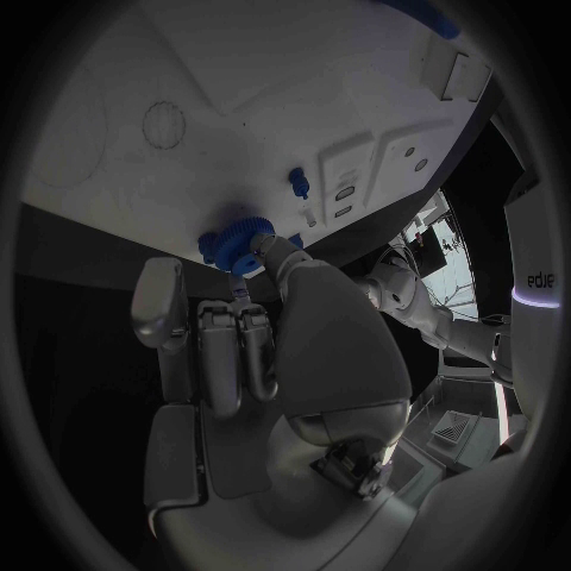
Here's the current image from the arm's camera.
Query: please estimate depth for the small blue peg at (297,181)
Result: 12.4 centimetres
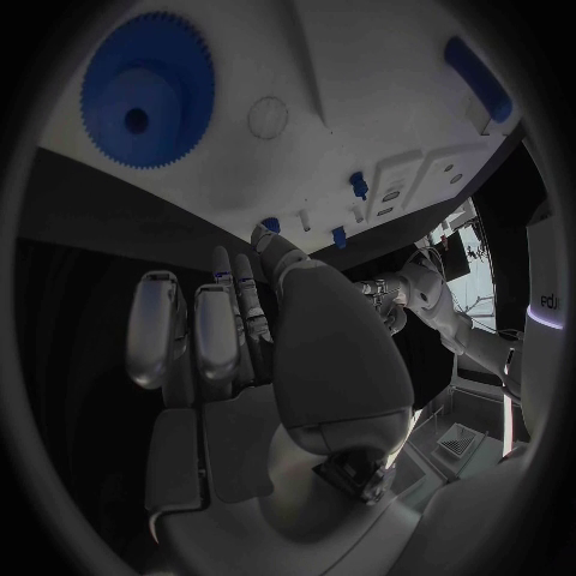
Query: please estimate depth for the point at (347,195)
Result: 16.9 centimetres
